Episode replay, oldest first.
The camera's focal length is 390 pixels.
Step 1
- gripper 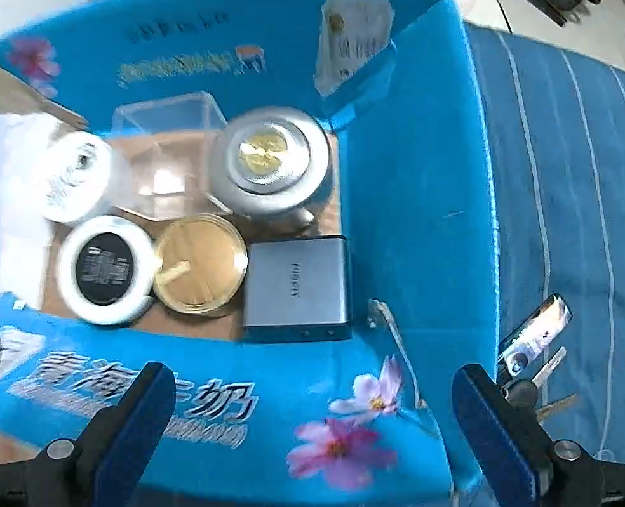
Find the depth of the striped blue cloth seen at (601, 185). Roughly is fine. ~25 cm
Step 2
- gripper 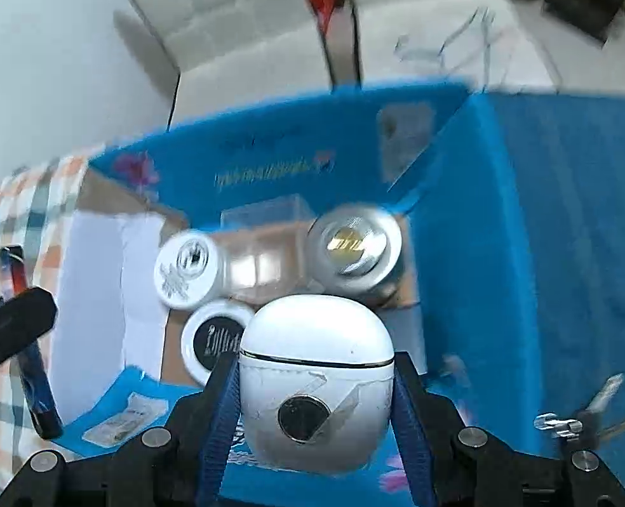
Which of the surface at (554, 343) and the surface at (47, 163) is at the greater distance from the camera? The surface at (47, 163)
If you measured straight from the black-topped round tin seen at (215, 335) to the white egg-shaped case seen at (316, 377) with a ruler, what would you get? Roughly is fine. ~21 cm
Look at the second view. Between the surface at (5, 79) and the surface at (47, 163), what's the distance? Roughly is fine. ~34 cm
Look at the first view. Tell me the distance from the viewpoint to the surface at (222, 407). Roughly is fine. ~18 cm
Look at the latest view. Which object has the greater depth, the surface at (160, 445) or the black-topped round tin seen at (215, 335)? The black-topped round tin seen at (215, 335)
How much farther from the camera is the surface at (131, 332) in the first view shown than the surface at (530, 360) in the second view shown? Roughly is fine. 7 cm
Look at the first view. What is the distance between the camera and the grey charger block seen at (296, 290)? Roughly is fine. ~20 cm
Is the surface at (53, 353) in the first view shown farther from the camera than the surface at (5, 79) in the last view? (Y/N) N
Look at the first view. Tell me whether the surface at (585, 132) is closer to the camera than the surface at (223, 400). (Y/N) N
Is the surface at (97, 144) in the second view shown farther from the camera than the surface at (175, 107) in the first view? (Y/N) Y
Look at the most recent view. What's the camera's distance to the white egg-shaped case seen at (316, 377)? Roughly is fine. ~9 cm
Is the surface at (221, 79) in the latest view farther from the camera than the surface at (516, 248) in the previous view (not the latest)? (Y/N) Y
